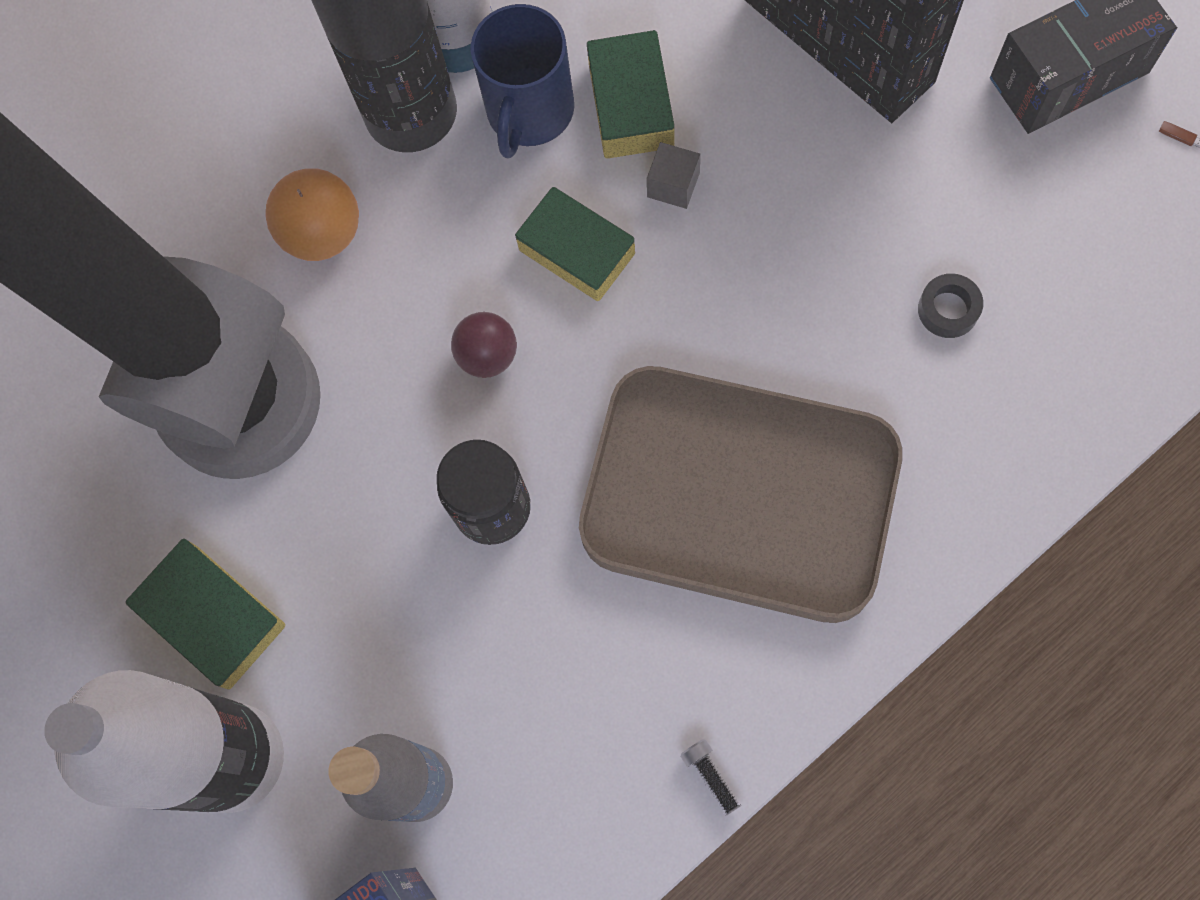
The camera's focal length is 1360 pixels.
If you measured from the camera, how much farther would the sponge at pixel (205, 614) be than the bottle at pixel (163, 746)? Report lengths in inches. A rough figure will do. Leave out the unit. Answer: 10
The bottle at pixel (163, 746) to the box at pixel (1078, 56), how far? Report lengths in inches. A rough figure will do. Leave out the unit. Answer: 36
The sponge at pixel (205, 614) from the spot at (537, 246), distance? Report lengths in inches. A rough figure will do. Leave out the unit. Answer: 17
